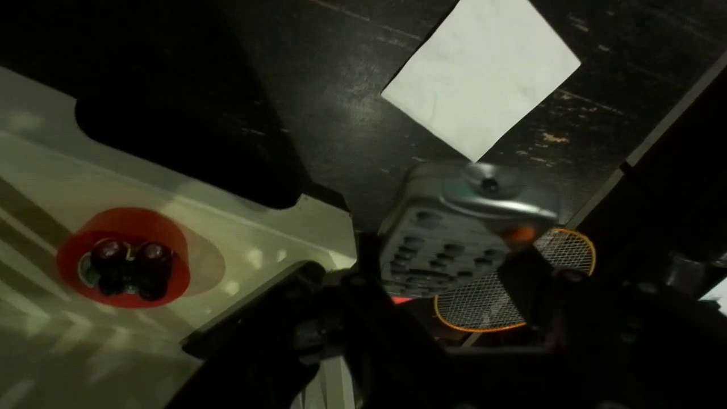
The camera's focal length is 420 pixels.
- Find the distance between the spot at pixel 651,33 and the camera. Reply in plain English.
- Maybe 0.457 meters.
- Find the distance between the spot at pixel 21,147 and the camera. Reply in plain English.
- Maybe 0.369 meters.
- Find the distance between the spot at pixel 664,88 and the camera. Reply in plain English.
- Maybe 0.506 meters.
